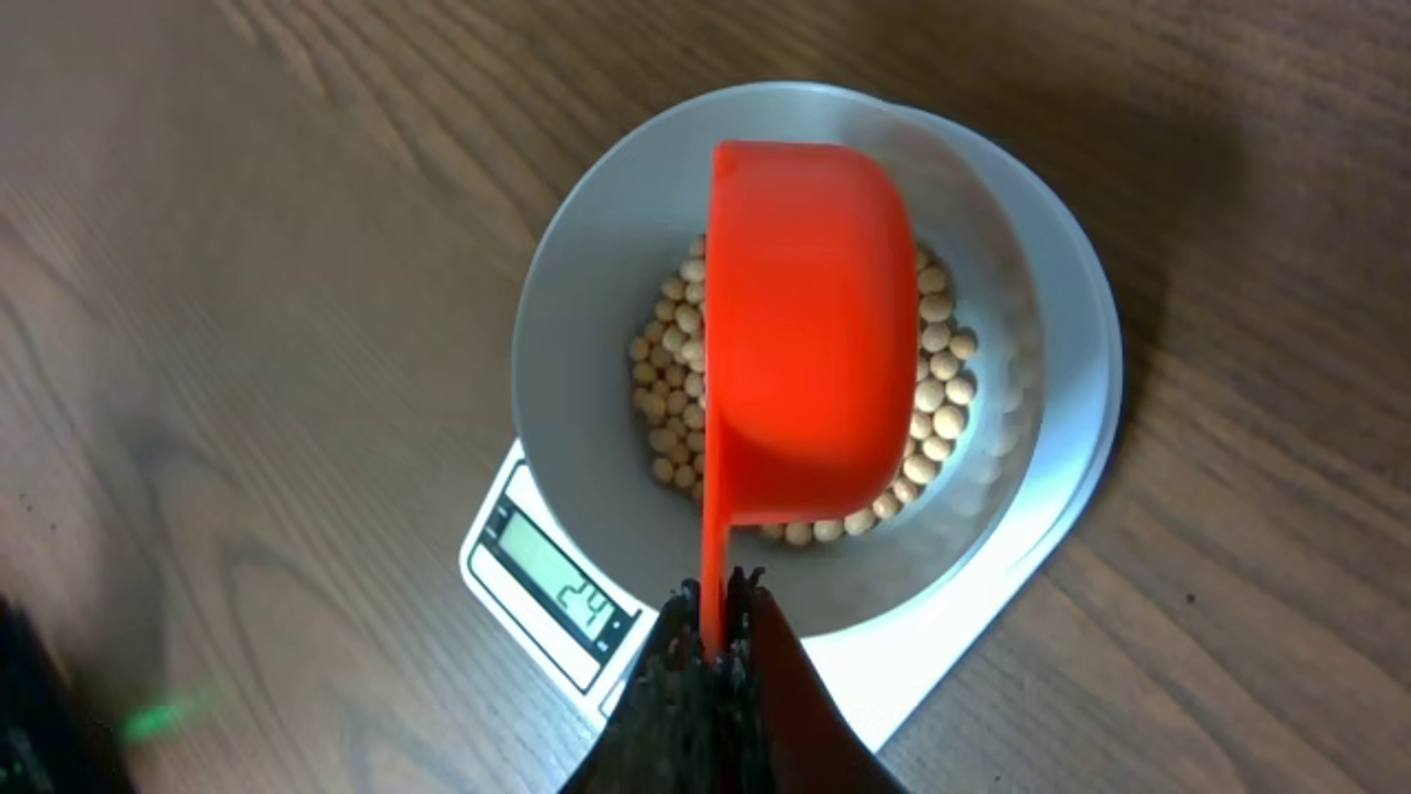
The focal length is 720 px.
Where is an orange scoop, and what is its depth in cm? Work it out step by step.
Position in the image: (810, 250)
Endpoints: (708, 399), (911, 403)
Apparent size = √((911 - 708)² + (403 - 399)²) = 203 px
Physical size ≈ 2.7 cm
Depth = focal length × physical size / apparent size = 720 × 2.7 / 203 = 9.6 cm
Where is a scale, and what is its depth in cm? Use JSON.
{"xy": [569, 616], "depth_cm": 24.9}
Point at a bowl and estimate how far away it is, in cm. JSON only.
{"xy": [629, 221], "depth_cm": 18.3}
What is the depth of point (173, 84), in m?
0.376
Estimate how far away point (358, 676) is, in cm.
31.4
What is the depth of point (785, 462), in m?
0.092
